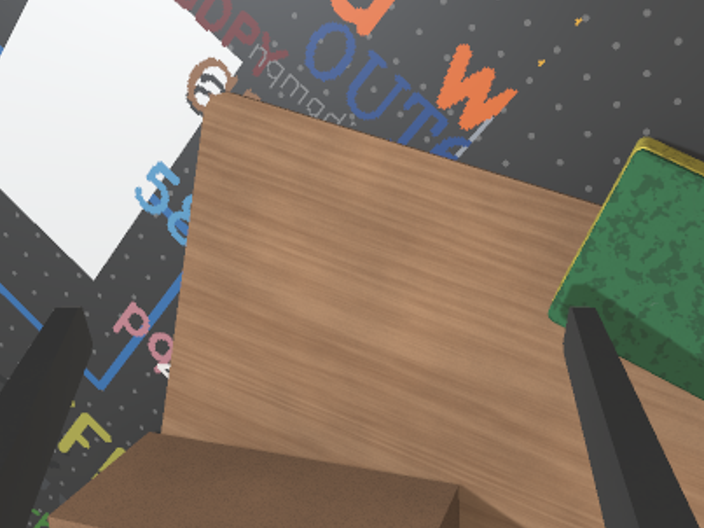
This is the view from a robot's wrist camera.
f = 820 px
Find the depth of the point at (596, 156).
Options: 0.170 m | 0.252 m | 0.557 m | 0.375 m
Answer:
0.252 m
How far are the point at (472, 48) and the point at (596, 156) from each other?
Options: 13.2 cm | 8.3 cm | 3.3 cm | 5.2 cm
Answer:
5.2 cm
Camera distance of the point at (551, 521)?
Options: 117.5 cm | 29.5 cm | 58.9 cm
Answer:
29.5 cm
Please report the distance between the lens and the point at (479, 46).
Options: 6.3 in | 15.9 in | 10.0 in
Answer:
10.0 in
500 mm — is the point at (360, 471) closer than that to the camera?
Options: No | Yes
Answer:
Yes
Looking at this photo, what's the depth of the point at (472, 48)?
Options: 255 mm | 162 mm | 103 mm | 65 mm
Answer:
255 mm
